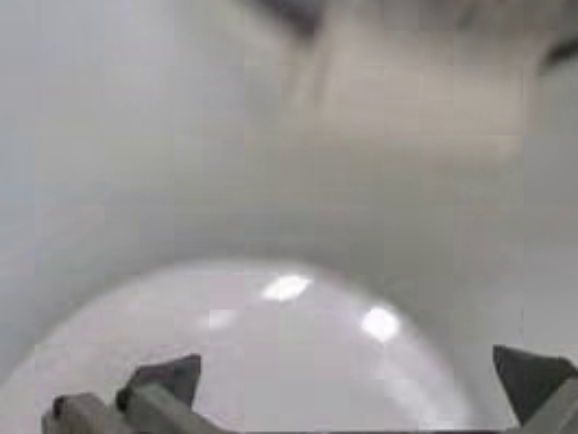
Please report the distance between the lens and the plate @ (225, 332). [mm]
433
I'm wondering how far the plate @ (225, 332) is from the point at (284, 398). [mm]
55
the depth at the point at (561, 280)? [mm]
470
Report the depth value at the point at (223, 49). [mm]
447
So how far is the point at (223, 49) from the point at (365, 363)? [mm]
212
